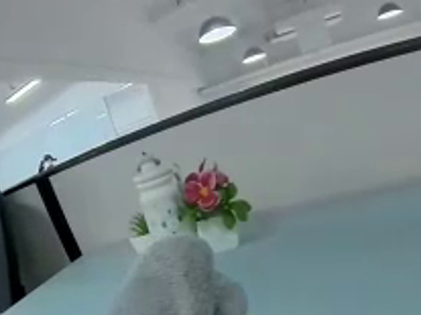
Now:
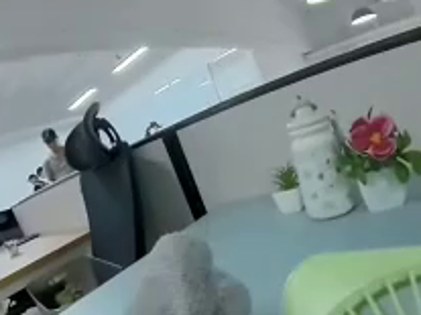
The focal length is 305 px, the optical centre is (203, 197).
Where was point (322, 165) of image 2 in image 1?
[164, 215]
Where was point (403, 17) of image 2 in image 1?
[291, 56]
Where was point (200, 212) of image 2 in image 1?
[75, 254]
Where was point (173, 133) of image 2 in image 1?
[46, 178]
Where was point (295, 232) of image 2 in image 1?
hidden
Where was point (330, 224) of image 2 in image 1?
hidden
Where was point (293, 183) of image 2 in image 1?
[146, 230]
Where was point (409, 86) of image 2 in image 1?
[250, 138]
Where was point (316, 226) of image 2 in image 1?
hidden
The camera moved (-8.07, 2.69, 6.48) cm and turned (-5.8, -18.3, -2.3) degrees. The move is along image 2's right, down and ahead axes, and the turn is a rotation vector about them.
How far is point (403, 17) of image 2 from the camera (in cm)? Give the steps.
In image 1: (291, 56)
Lens distortion: too large to triangulate
Depth by eye ≈ 444.2 cm
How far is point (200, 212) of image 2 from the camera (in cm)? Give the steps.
In image 1: (75, 254)
Lens distortion: too large to triangulate
Depth by eye ≈ 89.2 cm
